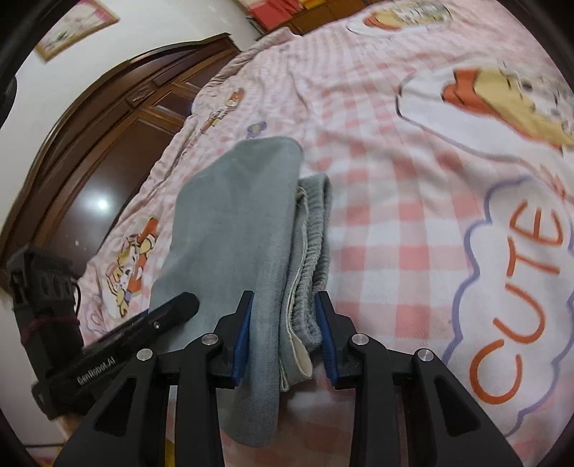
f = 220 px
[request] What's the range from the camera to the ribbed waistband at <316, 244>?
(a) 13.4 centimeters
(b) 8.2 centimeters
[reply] a
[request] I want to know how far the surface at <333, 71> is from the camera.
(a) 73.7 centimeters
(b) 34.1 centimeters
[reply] b
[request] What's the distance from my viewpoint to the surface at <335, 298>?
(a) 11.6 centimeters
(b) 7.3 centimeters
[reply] a
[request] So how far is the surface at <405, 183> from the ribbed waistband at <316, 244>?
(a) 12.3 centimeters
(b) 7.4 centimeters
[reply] b
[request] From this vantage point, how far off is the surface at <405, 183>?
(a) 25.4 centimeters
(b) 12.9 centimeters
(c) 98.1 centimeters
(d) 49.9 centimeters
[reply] b
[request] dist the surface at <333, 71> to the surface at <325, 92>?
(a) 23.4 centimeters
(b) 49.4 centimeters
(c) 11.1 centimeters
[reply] c
